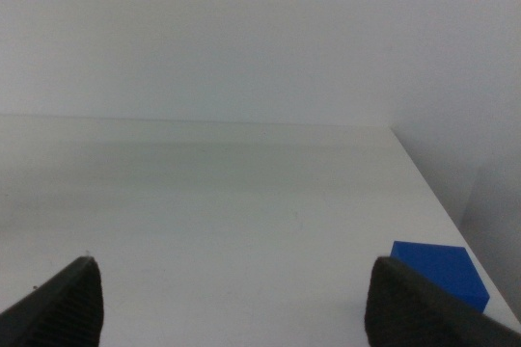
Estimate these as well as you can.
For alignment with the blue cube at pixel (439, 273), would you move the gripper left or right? Right, no doubt.
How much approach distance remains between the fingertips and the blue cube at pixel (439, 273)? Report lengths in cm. It's 14.2cm.
